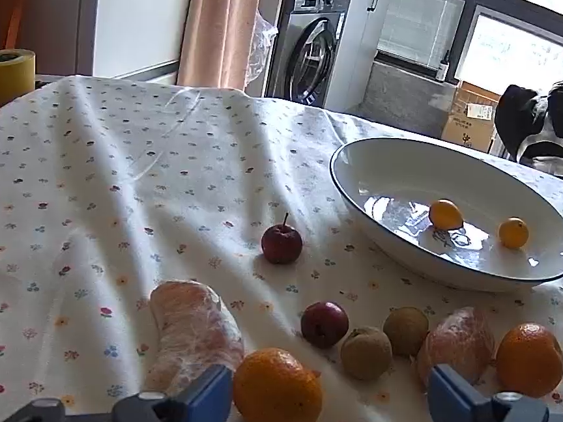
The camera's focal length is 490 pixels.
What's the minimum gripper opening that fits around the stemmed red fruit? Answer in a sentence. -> The breadth of the stemmed red fruit is about 2.7 cm.
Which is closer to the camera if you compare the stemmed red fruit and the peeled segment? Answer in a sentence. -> Of the stemmed red fruit and the peeled segment, the camera is closer to the peeled segment.
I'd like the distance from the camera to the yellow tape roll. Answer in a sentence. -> The range from the camera to the yellow tape roll is 40.2 cm.
